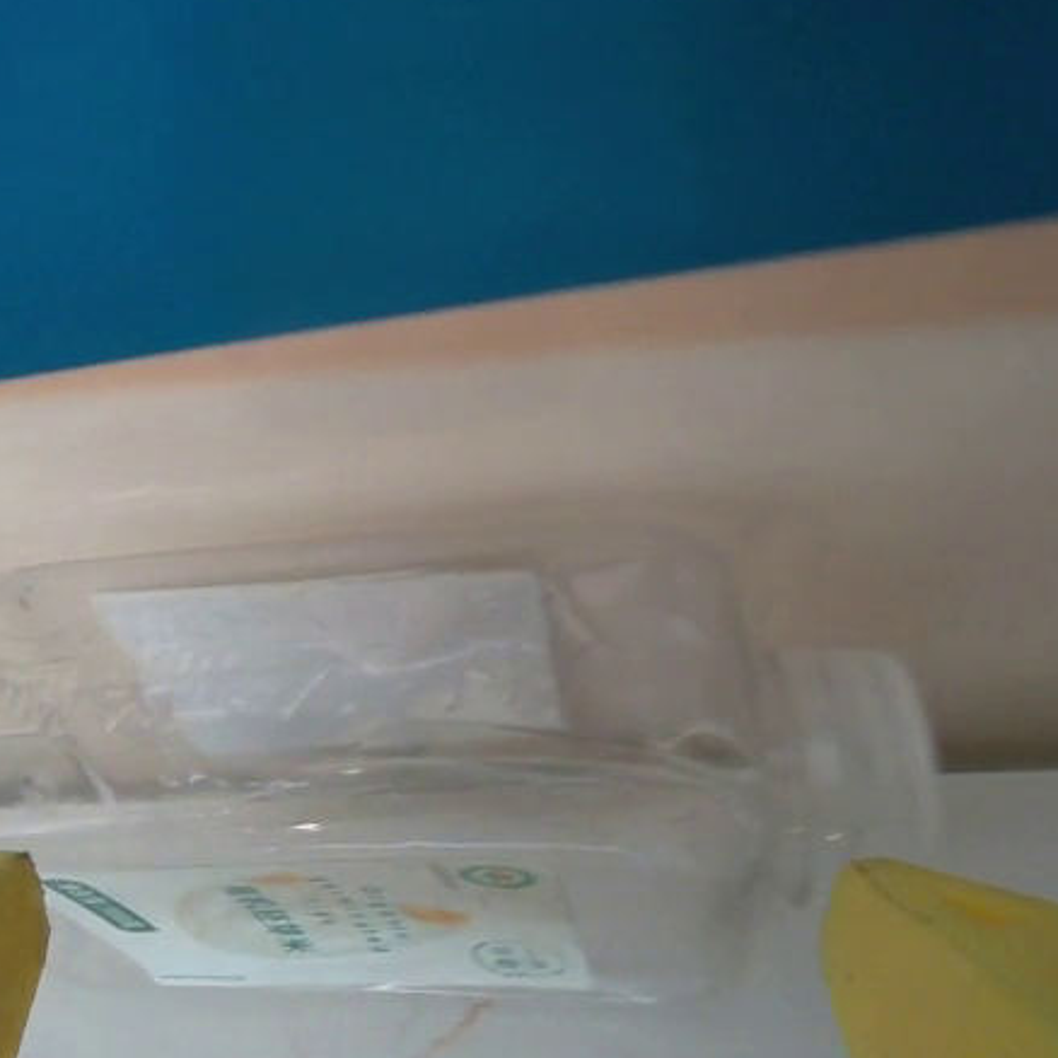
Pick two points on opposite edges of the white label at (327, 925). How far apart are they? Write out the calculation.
Actual span ≈ 8.4 cm
Edge pixels: (83, 925), (568, 925)
Span in pixels = 568 - 83 = 485 px
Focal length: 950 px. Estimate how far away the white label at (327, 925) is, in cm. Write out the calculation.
Distance from the camera = focal length * actual span / span in pixels = 950 * 8.4 / 485 = 16.5 cm
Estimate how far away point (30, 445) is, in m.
0.143
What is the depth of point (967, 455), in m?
0.130
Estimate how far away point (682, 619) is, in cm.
14.2
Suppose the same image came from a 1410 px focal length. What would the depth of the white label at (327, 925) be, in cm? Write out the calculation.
Distance from the camera = focal length * actual span / span in pixels = 1410 * 8.4 / 485 = 24.4 cm
